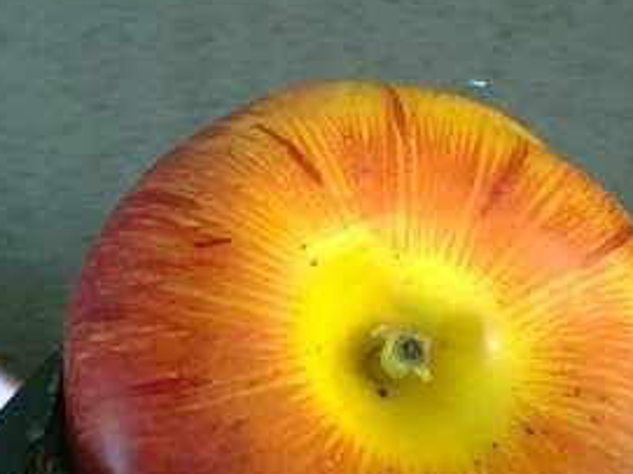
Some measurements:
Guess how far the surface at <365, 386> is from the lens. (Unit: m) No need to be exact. roughly 0.09 m
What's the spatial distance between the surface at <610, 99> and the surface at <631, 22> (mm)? roughly 47 mm
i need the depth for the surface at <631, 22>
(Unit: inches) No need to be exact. roughly 15 in
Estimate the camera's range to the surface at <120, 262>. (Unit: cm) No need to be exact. roughly 9 cm
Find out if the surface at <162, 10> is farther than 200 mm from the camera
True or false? true
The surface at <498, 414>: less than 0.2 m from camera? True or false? true
